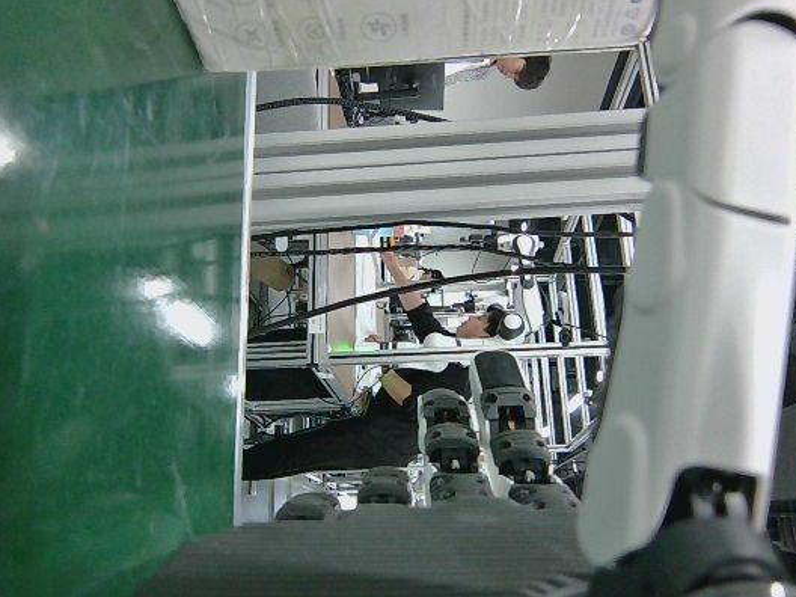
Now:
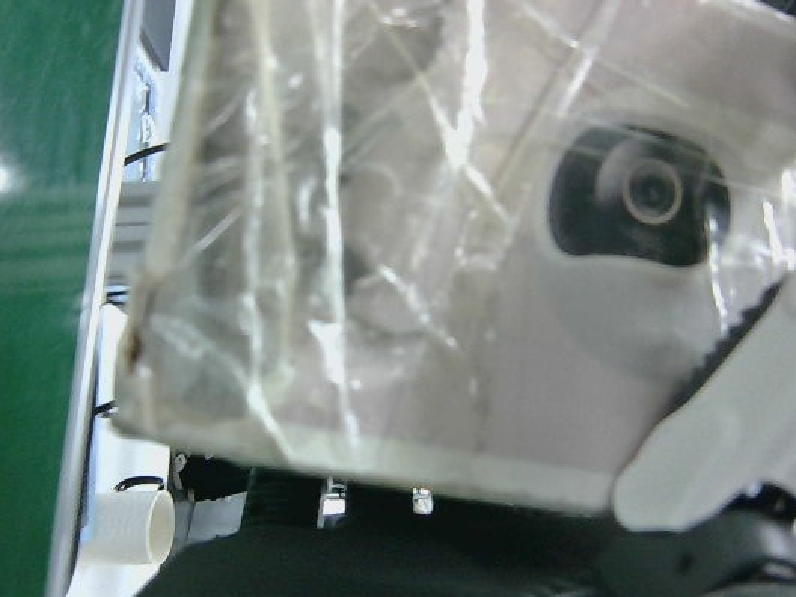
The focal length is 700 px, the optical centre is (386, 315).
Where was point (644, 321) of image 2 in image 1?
out of view
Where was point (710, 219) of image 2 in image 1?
out of view
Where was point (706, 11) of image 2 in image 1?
out of view
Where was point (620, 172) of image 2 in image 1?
out of view
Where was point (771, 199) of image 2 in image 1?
out of view
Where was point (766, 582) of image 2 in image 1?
on the gripper
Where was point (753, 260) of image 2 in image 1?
out of view
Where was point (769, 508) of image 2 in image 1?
on the gripper
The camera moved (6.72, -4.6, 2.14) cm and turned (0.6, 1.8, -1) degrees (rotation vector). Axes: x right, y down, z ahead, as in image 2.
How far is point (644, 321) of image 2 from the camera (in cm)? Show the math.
Match in image 1: out of view, so can't triangulate
Depth: about 11.1 cm
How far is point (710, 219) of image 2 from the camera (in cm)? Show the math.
Match in image 1: out of view, so can't triangulate
Depth: about 11.9 cm
